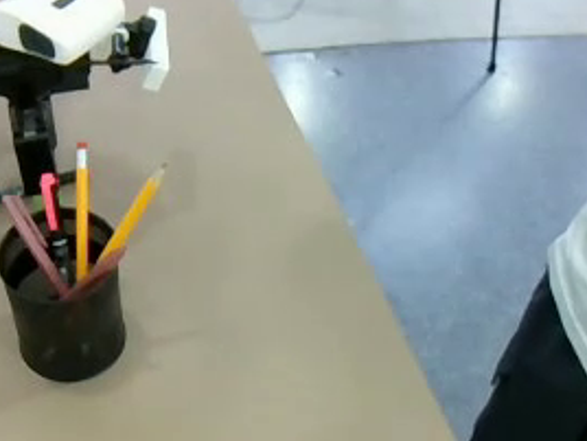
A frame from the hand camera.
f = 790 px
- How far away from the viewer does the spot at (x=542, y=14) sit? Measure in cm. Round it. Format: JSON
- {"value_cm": 288}
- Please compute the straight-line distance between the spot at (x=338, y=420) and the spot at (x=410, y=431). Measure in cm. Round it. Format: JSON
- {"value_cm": 5}
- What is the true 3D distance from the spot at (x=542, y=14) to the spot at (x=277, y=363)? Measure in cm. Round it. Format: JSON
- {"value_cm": 264}
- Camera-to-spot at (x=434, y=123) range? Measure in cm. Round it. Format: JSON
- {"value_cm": 231}
